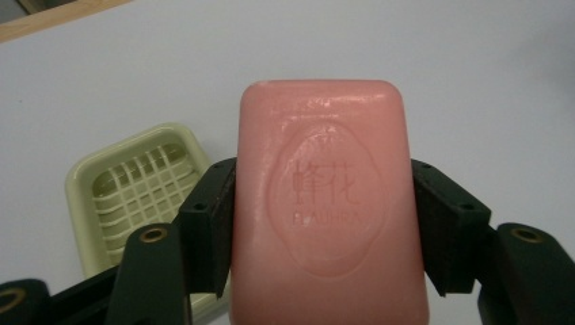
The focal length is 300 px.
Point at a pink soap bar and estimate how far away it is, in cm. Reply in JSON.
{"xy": [328, 264], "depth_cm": 7.5}
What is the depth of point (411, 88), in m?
0.259
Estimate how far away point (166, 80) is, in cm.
26.6
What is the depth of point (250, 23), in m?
0.302
